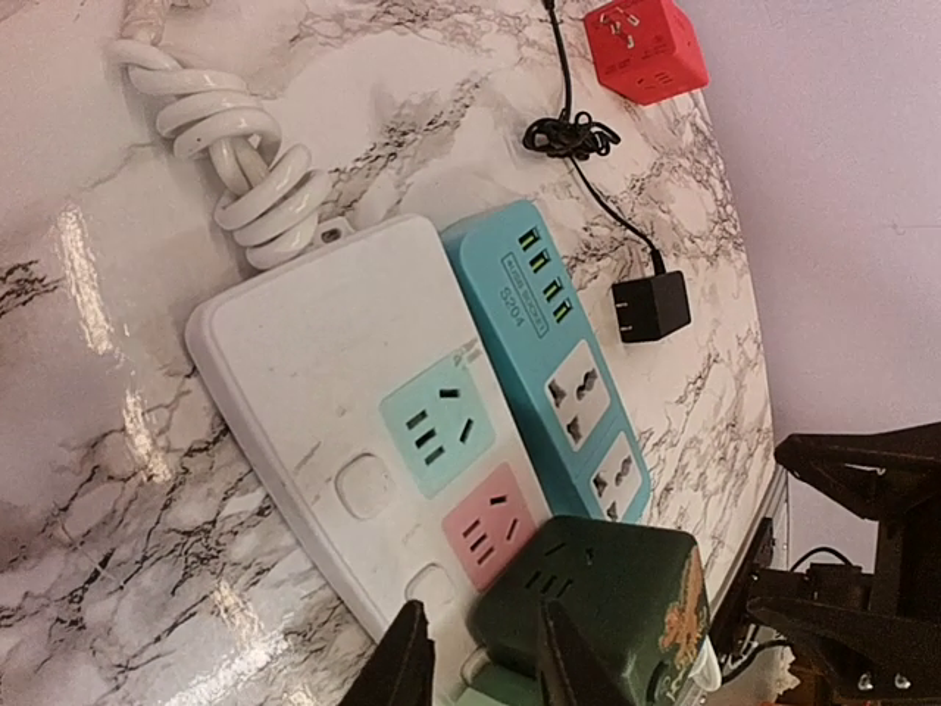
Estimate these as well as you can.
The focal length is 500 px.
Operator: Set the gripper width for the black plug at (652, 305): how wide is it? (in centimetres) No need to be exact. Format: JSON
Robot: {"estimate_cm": 3}
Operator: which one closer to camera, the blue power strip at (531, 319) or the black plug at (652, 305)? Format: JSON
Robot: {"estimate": "blue power strip"}
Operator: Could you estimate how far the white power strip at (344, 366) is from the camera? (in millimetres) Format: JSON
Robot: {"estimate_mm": 126}
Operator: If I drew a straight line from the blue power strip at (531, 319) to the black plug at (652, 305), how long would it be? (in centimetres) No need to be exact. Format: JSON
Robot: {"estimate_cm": 11}
